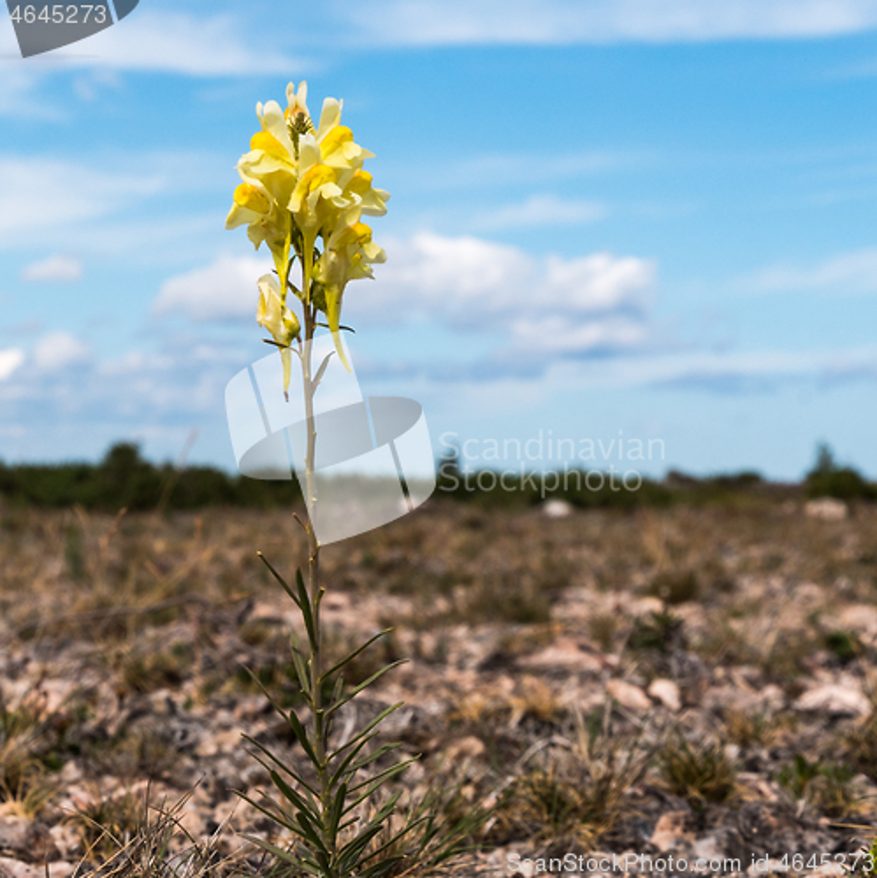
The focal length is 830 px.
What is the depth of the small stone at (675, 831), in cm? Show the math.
Endpoints: (650, 838), (695, 838)
Physical span ≈ 15.0 cm
Span in the image = 695 − 650 = 45 px
Depth = focal length × physical span ÷ span in the image = 830 × 15.0 ÷ 45 = 276.7 cm
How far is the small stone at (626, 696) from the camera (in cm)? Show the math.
Endpoints: (606, 685), (651, 705)
Physical span ≈ 22.7 cm
Span in the image = √((651 − 606)² + (705 − 685)²) = 49 px
Depth = focal length × physical span ÷ span in the image = 830 × 22.7 ÷ 49 = 384.5 cm
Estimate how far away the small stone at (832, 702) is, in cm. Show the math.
Endpoints: (795, 701), (871, 705)
Physical span ≈ 35.7 cm
Span in the image = √((871 − 795)² + (705 − 701)²) = 76 px
Depth = focal length × physical span ÷ span in the image = 830 × 35.7 ÷ 76 = 389.9 cm
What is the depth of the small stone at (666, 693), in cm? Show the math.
Endpoints: (649, 685), (681, 706)
Physical span ≈ 17.9 cm
Span in the image = √((681 − 649)² + (706 − 685)²) = 38 px
Depth = focal length × physical span ÷ span in the image = 830 × 17.9 ÷ 38 = 391.0 cm
